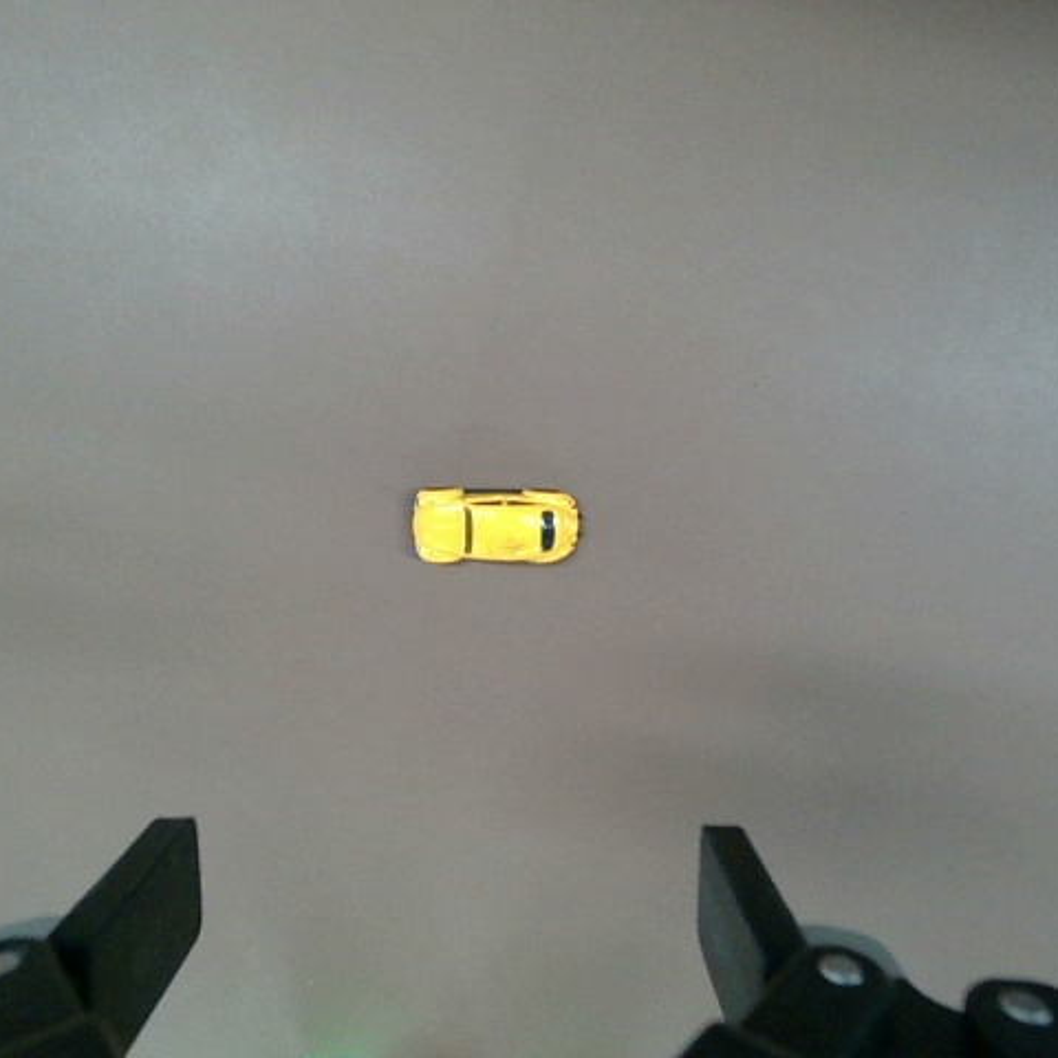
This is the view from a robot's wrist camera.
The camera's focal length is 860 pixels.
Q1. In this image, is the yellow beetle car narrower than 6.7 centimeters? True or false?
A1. True.

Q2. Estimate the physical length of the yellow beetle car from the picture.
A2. That's around 11 centimeters.

